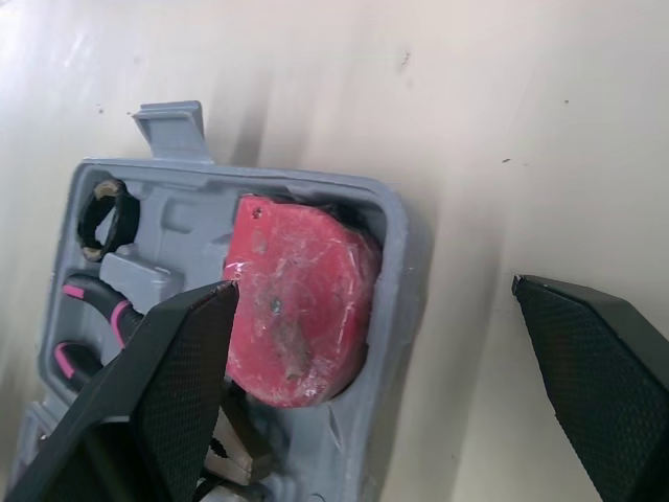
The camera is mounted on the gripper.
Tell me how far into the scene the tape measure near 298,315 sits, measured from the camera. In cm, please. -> 11.1 cm.
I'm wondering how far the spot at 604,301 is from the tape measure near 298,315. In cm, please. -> 7.0 cm.
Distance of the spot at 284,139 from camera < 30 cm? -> Yep.
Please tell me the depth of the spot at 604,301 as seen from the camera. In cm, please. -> 7.4 cm.
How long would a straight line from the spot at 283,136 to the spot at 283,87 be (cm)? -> 1.9 cm.
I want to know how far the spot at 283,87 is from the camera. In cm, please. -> 15.1 cm.
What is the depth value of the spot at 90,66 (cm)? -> 27.8 cm.
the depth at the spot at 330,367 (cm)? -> 10.3 cm.
